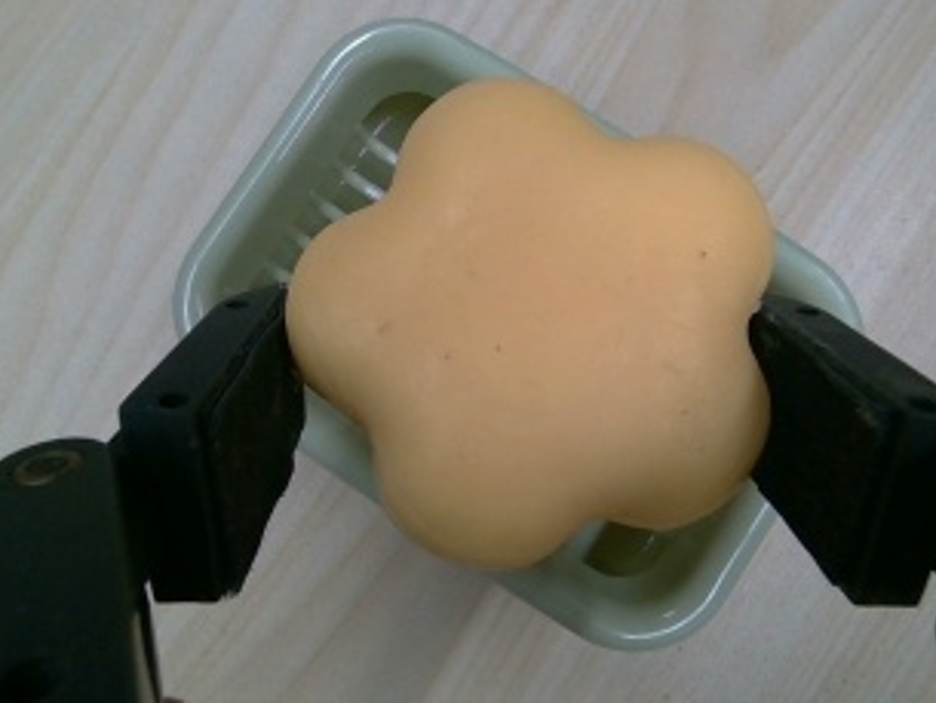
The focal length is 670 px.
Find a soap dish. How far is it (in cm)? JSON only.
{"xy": [633, 603], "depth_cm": 12.5}
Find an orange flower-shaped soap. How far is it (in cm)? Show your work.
Pixel: (520, 305)
Edge pixels: (520, 567), (537, 86)
Size in pixels = √((537 − 520)² + (567 − 86)²) = 481 px
True size ≈ 6.1 cm
Distance = focal length × true size ÷ size in pixels = 670 × 6.1 ÷ 481 = 8.5 cm
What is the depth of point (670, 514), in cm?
8.3
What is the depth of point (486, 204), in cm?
8.3
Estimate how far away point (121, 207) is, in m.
0.167
